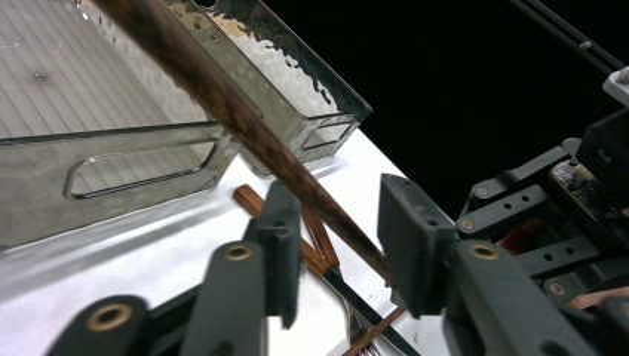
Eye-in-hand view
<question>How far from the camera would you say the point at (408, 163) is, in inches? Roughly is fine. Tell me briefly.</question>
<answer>The depth of the point at (408, 163) is 42 in.</answer>
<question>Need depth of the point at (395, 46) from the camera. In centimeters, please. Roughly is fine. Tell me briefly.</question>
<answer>Along the camera's viewing axis, the point at (395, 46) is 102 cm out.</answer>
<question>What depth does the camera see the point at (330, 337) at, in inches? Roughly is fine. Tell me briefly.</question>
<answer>Measured from the camera, the point at (330, 337) is 9 in away.</answer>
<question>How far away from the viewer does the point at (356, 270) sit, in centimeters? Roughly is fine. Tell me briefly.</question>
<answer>From the lens, the point at (356, 270) is about 29 cm away.</answer>
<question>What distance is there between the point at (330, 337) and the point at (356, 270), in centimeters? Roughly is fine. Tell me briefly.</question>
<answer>The point at (356, 270) lies at a distance from the point at (330, 337) of about 8 cm.</answer>
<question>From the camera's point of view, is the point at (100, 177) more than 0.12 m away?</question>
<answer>Yes</answer>
